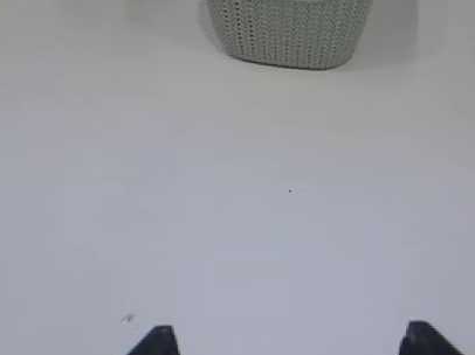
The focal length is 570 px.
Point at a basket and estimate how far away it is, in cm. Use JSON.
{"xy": [308, 25], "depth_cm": 47.6}
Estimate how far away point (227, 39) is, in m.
0.510
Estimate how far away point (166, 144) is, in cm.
45.5
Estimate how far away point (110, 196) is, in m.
0.420
